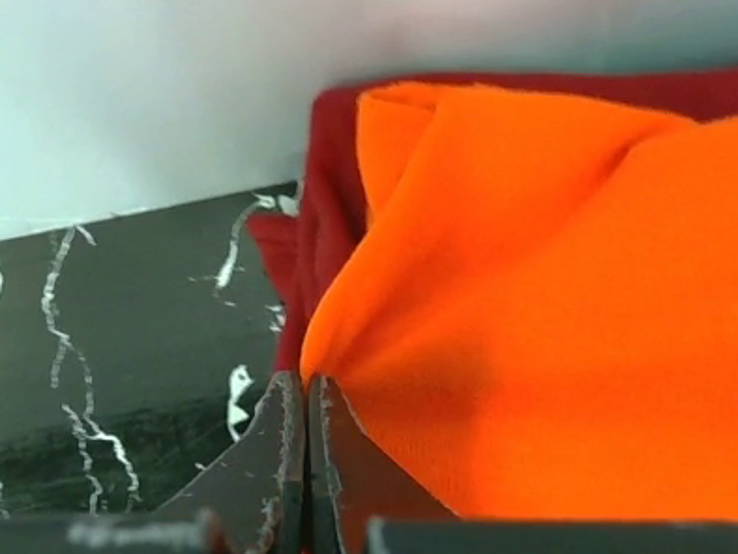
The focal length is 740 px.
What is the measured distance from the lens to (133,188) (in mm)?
269

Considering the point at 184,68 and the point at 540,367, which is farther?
the point at 184,68

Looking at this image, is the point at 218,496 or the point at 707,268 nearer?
the point at 218,496

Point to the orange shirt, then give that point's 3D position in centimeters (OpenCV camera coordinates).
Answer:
(607, 292), at (5.5, 0.4, 17.5)

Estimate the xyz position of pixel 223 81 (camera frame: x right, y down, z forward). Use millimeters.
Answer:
(-42, -56, 211)

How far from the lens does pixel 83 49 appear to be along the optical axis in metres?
0.182

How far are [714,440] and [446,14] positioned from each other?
0.416ft

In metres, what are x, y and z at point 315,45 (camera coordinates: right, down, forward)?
(-0.015, -0.064, 0.203)

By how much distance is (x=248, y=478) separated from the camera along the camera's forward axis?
90mm

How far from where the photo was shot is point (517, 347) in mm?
169

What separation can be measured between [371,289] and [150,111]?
0.104m

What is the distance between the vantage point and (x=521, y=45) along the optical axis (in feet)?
0.744

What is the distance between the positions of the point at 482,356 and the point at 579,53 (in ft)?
0.397

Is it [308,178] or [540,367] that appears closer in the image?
[540,367]

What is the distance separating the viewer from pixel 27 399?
0.898 ft

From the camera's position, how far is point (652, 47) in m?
0.246

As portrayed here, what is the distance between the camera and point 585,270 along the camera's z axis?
0.574 ft

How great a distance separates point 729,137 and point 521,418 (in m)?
0.084

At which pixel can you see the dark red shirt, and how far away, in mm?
(330, 150), 204 mm
